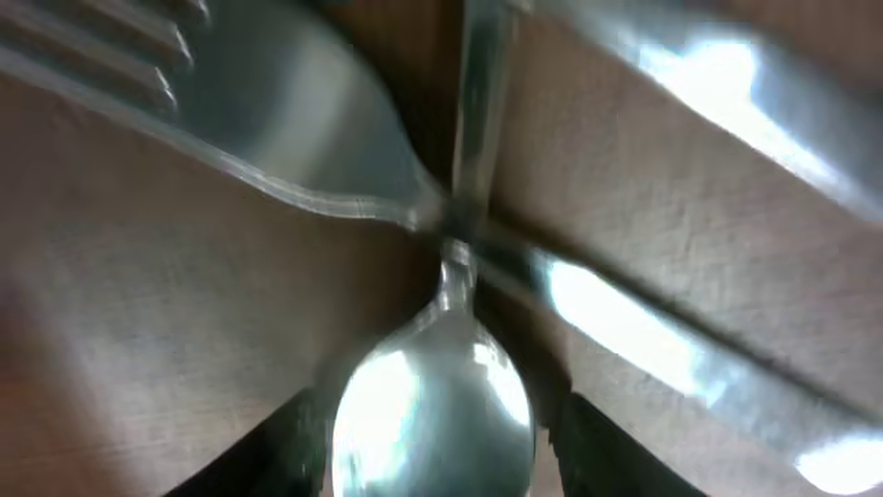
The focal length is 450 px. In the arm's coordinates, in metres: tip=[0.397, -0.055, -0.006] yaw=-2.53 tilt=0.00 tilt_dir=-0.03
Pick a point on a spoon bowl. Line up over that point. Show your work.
Spoon bowl: pixel (435, 406)
Spot straight below the gripper: (436, 411)
Gap right in the image ≈ -0.001 m
Gap up in the image ≈ 0.007 m
Image right, in the arm's axes = (cos(yaw), sin(yaw)) = (cos(-2.53), sin(-2.53)) = (-0.819, -0.574)
Image up, in the arm's axes = (-sin(yaw), cos(yaw)) = (0.574, -0.819)
Move = gap right × image right + gap up × image up = -0.001 × (-0.819, -0.574) + 0.007 × (0.574, -0.819) = (0.005, -0.005) m
Target = tip + move = (0.397, -0.055) + (0.005, -0.005) = (0.402, -0.060) m
Distance to move = √(0.005² + (-0.005)²) = 0.007 m
Lined up already (within 0.02 m)? 0.007 < 0.02, so yes
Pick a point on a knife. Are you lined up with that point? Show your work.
Knife: pixel (734, 94)
Spot straight below the gripper: (436, 411)
Gap right in the image ≈ 0.045 m
Gap up in the image ≈ 0.064 m
Image right, in the arm's axes = (cos(yaw), sin(yaw)) = (cos(-2.53), sin(-2.53)) = (-0.819, -0.574)
Image up, in the arm's axes = (-sin(yaw), cos(yaw)) = (0.574, -0.819)
Move = gap right × image right + gap up × image up = 0.045 × (-0.819, -0.574) + 0.064 × (0.574, -0.819) = (0.000, -0.078) m
Target = tip + move = (0.397, -0.055) + (0.000, -0.078) = (0.397, -0.133) m
Distance to move = √(0.000² + (-0.078)²) = 0.078 m
Lined up (within 0.02 m)? 0.078 ≥ 0.02, so no
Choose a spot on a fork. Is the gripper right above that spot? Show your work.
Fork: pixel (262, 112)
Spot straight below the gripper: (436, 411)
Gap right in the image ≈ -0.028 m
Gap up in the image ≈ 0.061 m
Image right, in the arm's axes = (cos(yaw), sin(yaw)) = (cos(-2.53), sin(-2.53)) = (-0.819, -0.574)
Image up, in the arm's axes = (-sin(yaw), cos(yaw)) = (0.574, -0.819)
Move = gap right × image right + gap up × image up = -0.028 × (-0.819, -0.574) + 0.061 × (0.574, -0.819) = (0.058, -0.034) m
Target = tip + move = (0.397, -0.055) + (0.058, -0.034) = (0.455, -0.089) m
Distance to move = √(0.058² + (-0.034)²) = 0.067 m
Lined up (within 0.02 m)? 0.067 ≥ 0.02, so no
